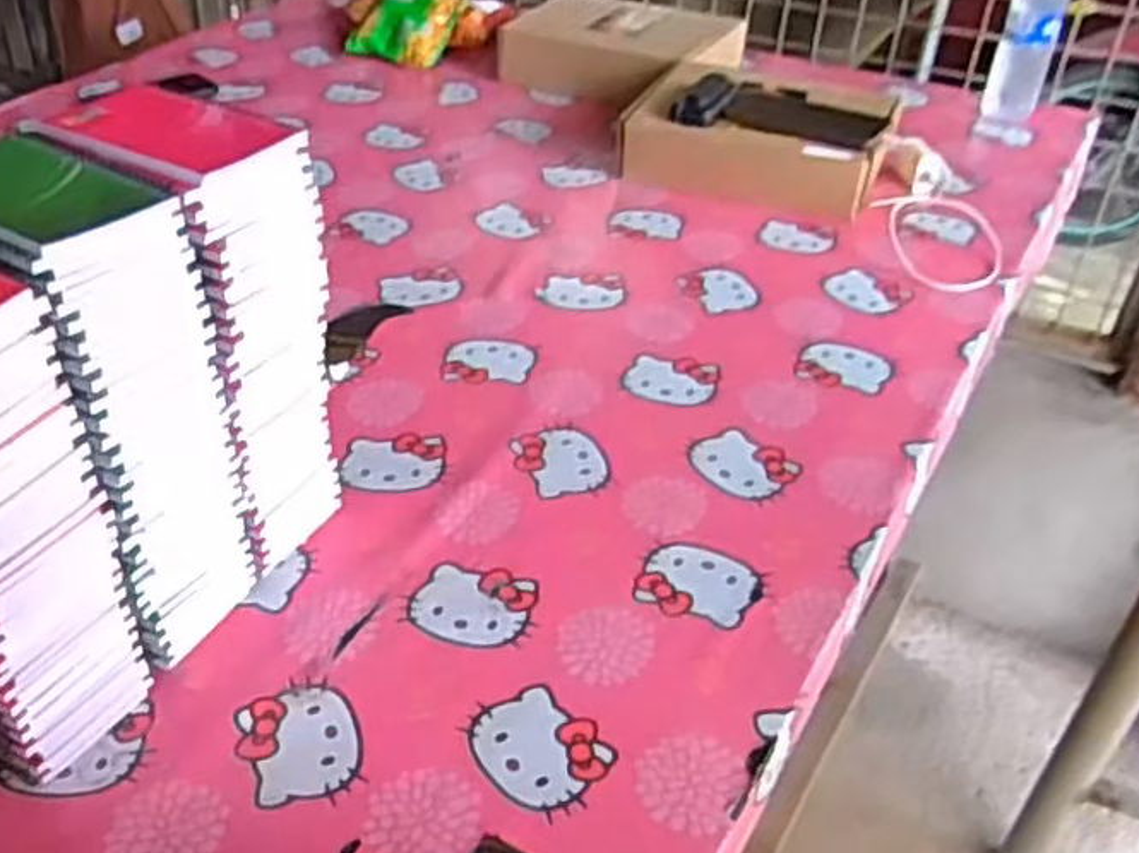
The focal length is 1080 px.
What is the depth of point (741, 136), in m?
1.163
